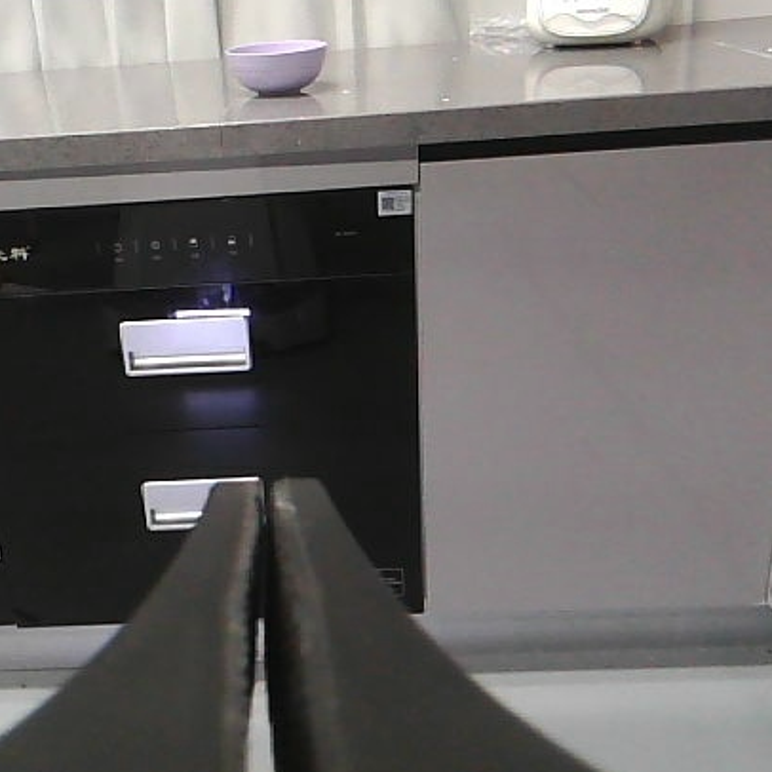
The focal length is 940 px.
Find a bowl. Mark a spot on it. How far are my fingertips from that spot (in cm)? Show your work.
Where the fingertips would meet: pixel (266, 552), depth ≈ 12.0 cm
Bowl: pixel (280, 67), depth ≈ 116.6 cm
Ahead = object depth - fingertip depth = 116.6 - 12.0 = 104.6 cm
Right of the fingertips ≈ 1.8 cm
Down from the fingertips ≈ -33.7 cm
Straight-line distance = √(ahead² + right² + down²) = √(104.6² + 1.8² + (-33.7)²) = 109.9 cm
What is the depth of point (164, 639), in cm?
7.8
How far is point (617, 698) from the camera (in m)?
1.296
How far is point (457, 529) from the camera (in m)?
1.275
